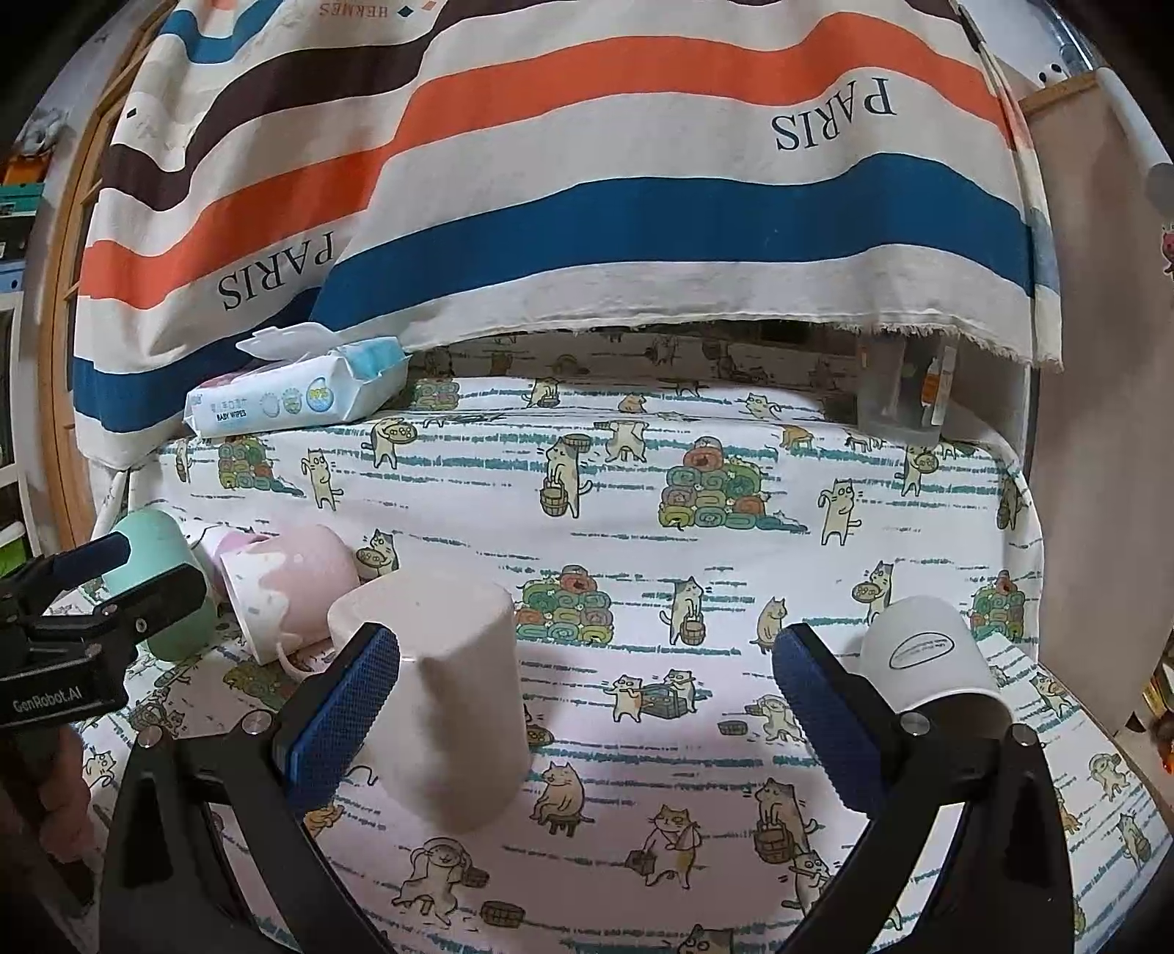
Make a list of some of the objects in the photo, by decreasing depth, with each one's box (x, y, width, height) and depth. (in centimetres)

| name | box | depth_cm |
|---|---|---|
| baby wipes pack | [184, 322, 224, 116] | 28.6 |
| clear plastic container | [857, 332, 101, 115] | 25.4 |
| pink cup | [221, 525, 138, 139] | 23.7 |
| white cup | [858, 596, 154, 142] | 16.5 |
| white cup | [328, 567, 203, 266] | 14.5 |

